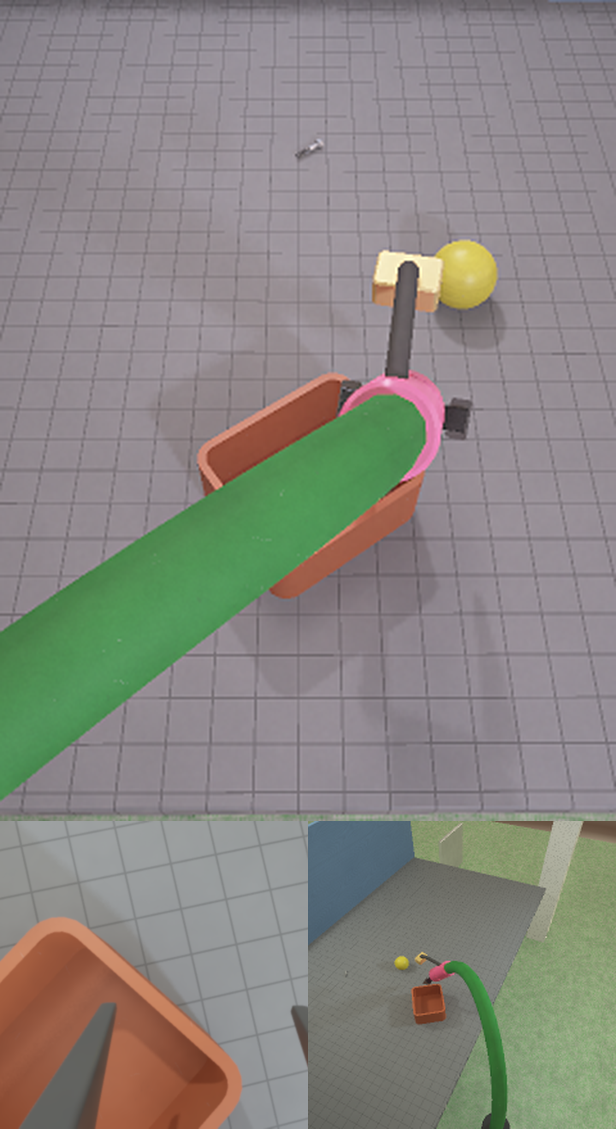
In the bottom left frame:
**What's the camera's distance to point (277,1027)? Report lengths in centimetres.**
21.2 centimetres

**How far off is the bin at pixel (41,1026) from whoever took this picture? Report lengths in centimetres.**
21.2 centimetres

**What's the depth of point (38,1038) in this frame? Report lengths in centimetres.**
21.2 centimetres

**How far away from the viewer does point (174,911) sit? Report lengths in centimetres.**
21.6 centimetres

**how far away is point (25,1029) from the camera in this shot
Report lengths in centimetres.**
21.3 centimetres

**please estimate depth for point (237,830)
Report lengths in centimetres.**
21.6 centimetres

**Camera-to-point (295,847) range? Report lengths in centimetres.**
21.5 centimetres

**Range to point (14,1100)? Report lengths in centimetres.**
21.2 centimetres

